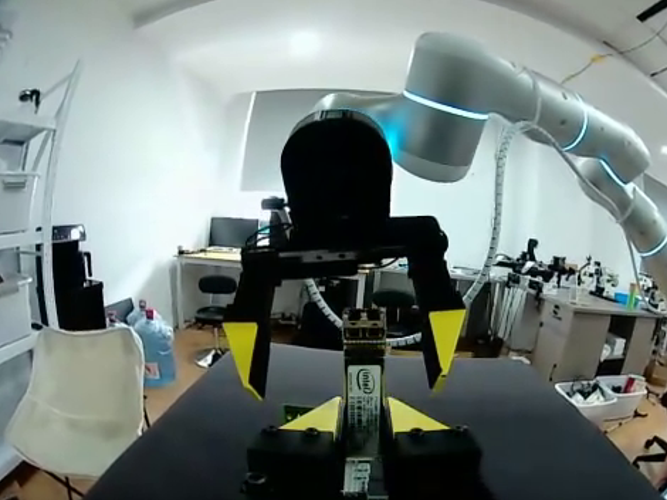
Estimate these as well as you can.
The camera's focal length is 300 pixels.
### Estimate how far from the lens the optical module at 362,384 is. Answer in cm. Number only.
9.5

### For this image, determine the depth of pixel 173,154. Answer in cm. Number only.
237.4

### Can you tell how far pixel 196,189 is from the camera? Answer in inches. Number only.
111.0

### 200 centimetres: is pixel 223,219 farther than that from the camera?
yes

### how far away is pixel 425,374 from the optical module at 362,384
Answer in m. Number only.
0.508

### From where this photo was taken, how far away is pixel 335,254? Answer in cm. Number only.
19.4

